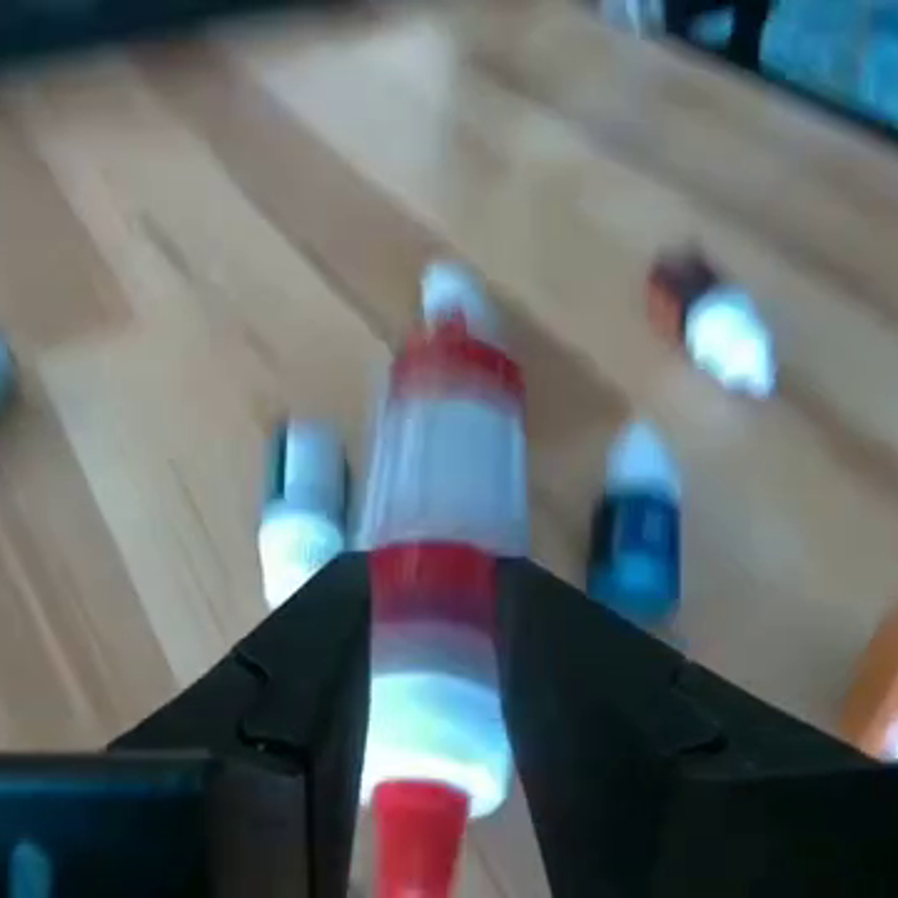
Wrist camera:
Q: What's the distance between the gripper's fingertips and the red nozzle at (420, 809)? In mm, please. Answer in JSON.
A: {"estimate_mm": 27}
